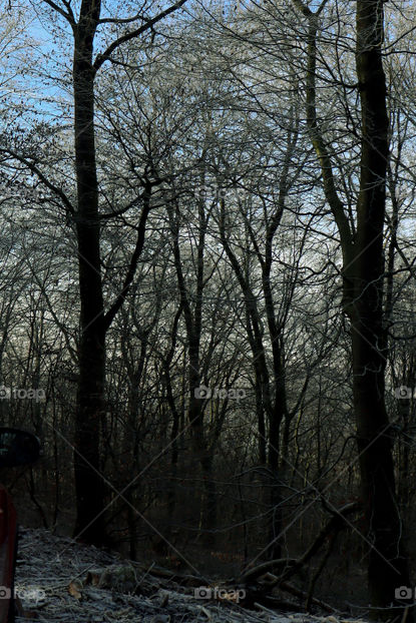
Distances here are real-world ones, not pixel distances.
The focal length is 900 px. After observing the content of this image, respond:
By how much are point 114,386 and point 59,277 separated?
6.32 metres

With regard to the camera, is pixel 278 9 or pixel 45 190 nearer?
pixel 278 9

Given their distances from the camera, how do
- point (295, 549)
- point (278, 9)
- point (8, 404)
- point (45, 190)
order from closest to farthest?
point (278, 9) → point (45, 190) → point (8, 404) → point (295, 549)

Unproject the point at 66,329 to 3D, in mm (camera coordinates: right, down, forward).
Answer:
(-2769, 345, 17411)

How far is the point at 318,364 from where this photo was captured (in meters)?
13.5

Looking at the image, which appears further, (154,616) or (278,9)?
(278,9)

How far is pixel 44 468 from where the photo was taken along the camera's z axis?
20.9 m

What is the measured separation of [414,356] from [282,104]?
4.58 meters

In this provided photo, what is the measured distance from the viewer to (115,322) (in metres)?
17.5

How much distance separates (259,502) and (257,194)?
205 inches

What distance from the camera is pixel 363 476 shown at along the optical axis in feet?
37.3

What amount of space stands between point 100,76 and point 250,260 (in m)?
8.92

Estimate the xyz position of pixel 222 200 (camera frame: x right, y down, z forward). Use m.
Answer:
(0.23, -1.91, 15.63)

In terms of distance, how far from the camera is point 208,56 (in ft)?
39.1

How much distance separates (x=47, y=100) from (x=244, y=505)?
7934mm

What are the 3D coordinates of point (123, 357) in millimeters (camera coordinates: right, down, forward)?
(-1567, 849, 16571)

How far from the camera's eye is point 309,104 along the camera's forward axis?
11.2m

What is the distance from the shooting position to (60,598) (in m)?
6.78

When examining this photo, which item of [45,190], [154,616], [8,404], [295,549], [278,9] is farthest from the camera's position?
[295,549]

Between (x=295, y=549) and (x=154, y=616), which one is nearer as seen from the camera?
(x=154, y=616)

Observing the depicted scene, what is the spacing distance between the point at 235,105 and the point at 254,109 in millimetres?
476

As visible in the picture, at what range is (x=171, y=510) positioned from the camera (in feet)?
50.4

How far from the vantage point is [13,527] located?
418cm
